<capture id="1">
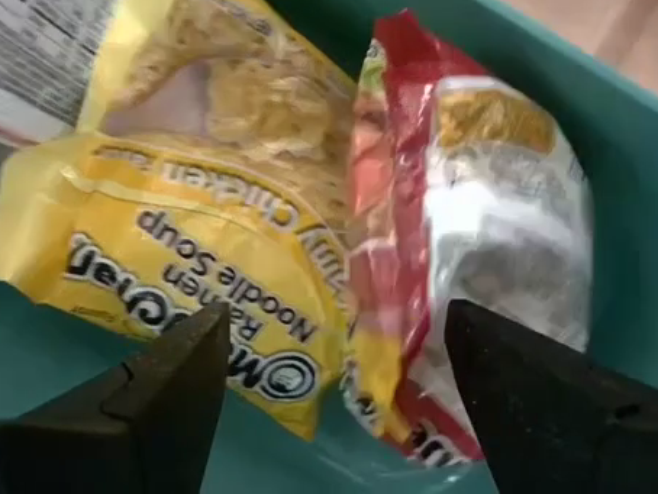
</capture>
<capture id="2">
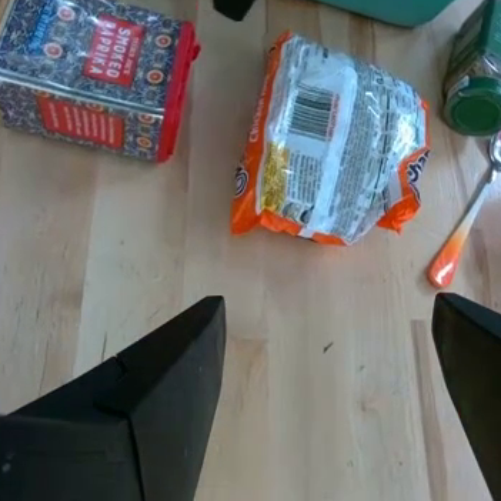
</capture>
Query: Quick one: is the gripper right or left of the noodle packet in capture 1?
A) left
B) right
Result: B
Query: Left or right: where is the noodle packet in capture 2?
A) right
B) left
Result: A
